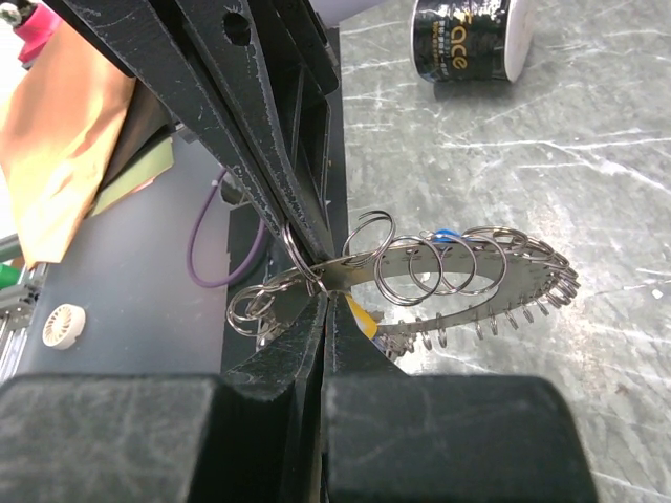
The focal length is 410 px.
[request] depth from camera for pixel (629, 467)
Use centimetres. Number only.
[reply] 27.8
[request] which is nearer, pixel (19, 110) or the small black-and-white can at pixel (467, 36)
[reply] small black-and-white can at pixel (467, 36)
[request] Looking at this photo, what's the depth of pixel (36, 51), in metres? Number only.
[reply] 1.124
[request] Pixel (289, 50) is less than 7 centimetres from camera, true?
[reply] no
